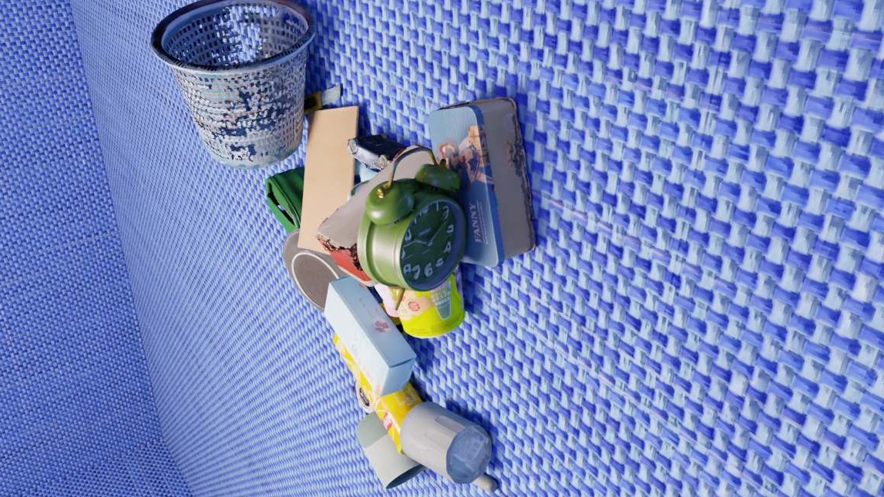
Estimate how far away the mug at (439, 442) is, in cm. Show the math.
Endpoints: (402, 421), (487, 464)
Real span ≈ 13.0 cm
Span in pixels = √((487 − 402)² + (464 − 421)²) = 95 px
Focal length ≈ 710 px
Distance = focal length × real span ÷ span in pixels = 710 × 13.0 ÷ 95 = 97.2 cm
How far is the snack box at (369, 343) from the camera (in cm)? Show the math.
Endpoints: (334, 280), (403, 387)
Real span ≈ 18.6 cm
Span in pixels = √((403 − 334)² + (387 − 280)²) = 127 px
Distance = focal length × real span ÷ span in pixels = 710 × 18.6 ÷ 127 = 104.0 cm
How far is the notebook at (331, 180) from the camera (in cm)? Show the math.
Endpoints: (335, 108), (322, 253)
Real span ≈ 21.2 cm
Span in pixels = √((335 − 322)² + (253 − 108)²) = 146 px
Distance = focal length × real span ÷ span in pixels = 710 × 21.2 ÷ 146 = 103.1 cm
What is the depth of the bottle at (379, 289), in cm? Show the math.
Endpoints: (353, 188), (392, 319)
Real span ≈ 18.4 cm
Span in pixels = √((392 − 353)² + (319 − 188)²) = 137 px
Distance = focal length × real span ÷ span in pixels = 710 × 18.4 ÷ 137 = 95.4 cm
